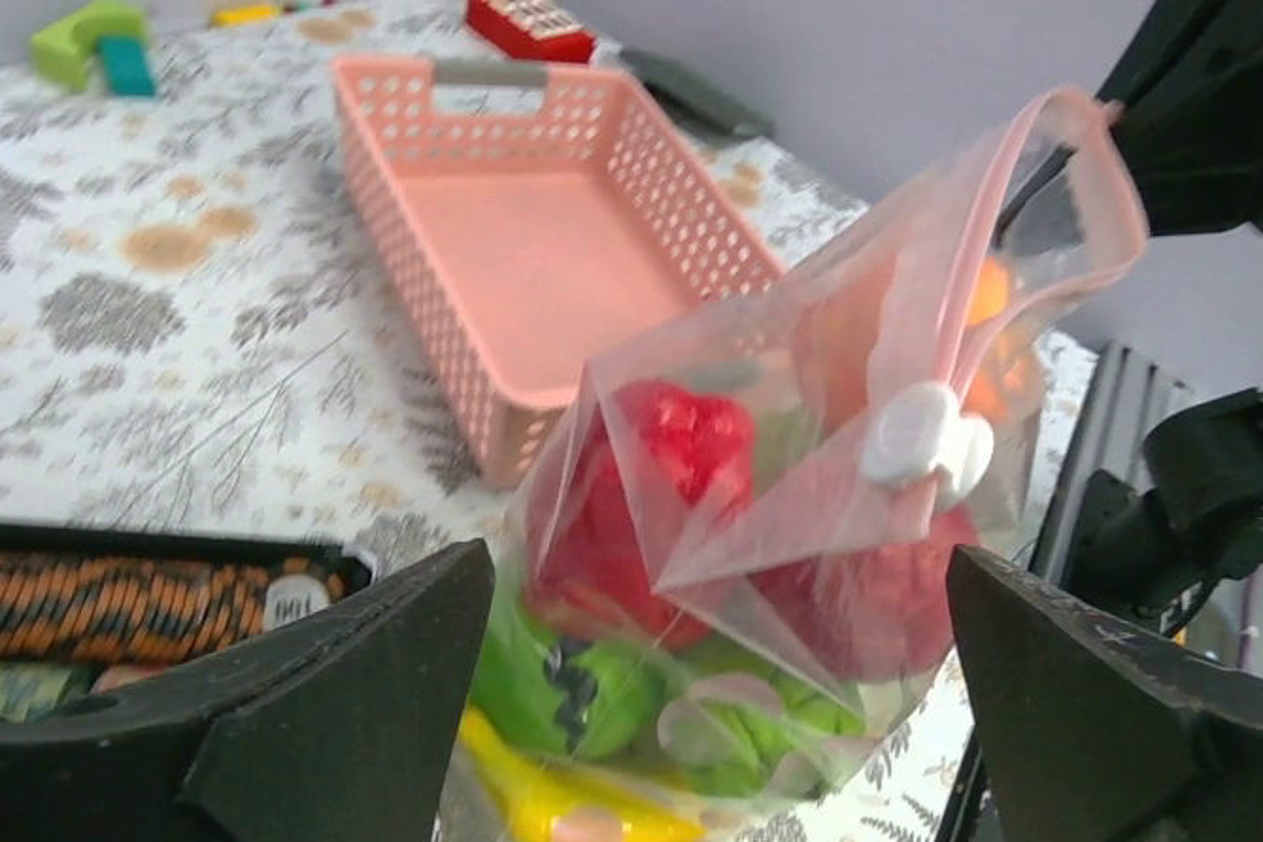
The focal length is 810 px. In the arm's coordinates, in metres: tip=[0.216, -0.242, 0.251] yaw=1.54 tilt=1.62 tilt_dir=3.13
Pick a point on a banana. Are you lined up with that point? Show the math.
Banana: pixel (555, 803)
Going straight down, the gripper lands at: (564, 826)
Error right in the picture ≈ -0.004 m
Error up in the picture ≈ 0.006 m
Picture right, in the arm's axes = (cos(yaw), sin(yaw)) = (cos(1.54), sin(1.54)) = (0.031, 1.000)
Picture up, in the arm's axes = (-sin(yaw), cos(yaw)) = (-1.000, 0.031)
Move = error right · picture right + error up · picture up = -0.004 · (0.031, 1.000) + 0.006 · (-1.000, 0.031) = (-0.006, -0.004) m
Target = tip + move = (0.216, -0.242) + (-0.006, -0.004) = (0.210, -0.246) m
Distance to move = √((-0.006)² + (-0.004)²) = 0.007 m
Lined up (within 0.02 m)? 0.007 < 0.02, so yes
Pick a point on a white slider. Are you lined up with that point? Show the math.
White slider: pixel (927, 435)
Going straight down, the gripper lands at: (564, 826)
Error right in the picture ≈ 0.023 m
Error up in the picture ≈ 0.006 m
Picture right, in the arm's axes = (cos(yaw), sin(yaw)) = (cos(1.54), sin(1.54)) = (0.031, 1.000)
Picture up, in the arm's axes = (-sin(yaw), cos(yaw)) = (-1.000, 0.031)
Move = error right · picture right + error up · picture up = 0.023 · (0.031, 1.000) + 0.006 · (-1.000, 0.031) = (-0.005, 0.023) m
Target = tip + move = (0.216, -0.242) + (-0.005, 0.023) = (0.211, -0.219) m
Distance to move = √((-0.005)² + 0.023²) = 0.024 m
Lined up (within 0.02 m)? 0.024 ≥ 0.02, so no
